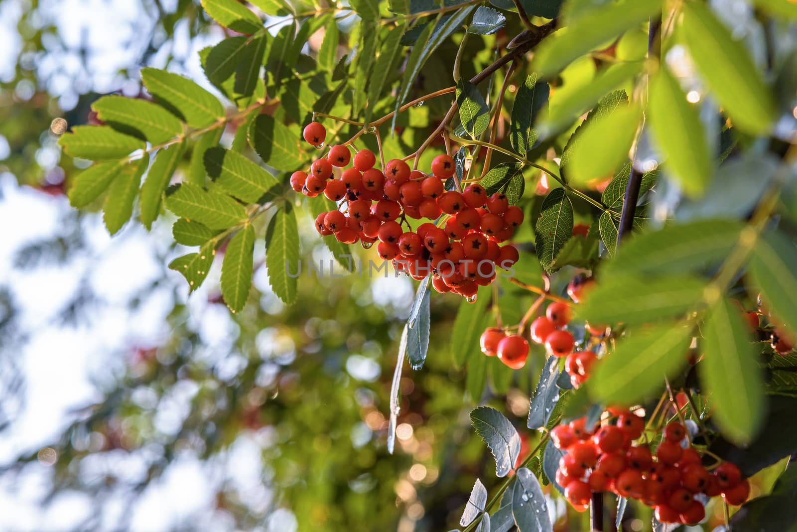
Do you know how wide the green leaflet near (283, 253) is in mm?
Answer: 16 mm
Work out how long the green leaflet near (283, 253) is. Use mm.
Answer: 48 mm
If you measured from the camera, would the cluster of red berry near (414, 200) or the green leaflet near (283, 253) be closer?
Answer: The cluster of red berry
